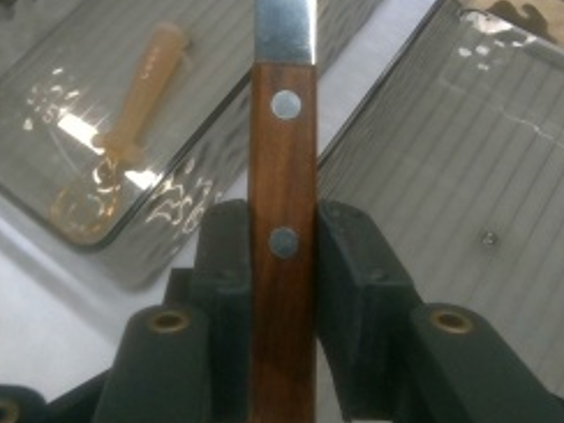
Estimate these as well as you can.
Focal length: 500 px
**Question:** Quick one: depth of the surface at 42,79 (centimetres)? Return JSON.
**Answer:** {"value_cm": 27.3}

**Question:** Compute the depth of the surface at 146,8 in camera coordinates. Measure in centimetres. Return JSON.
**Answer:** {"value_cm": 29.4}

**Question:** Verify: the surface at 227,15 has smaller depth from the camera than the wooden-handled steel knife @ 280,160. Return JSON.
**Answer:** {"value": false}

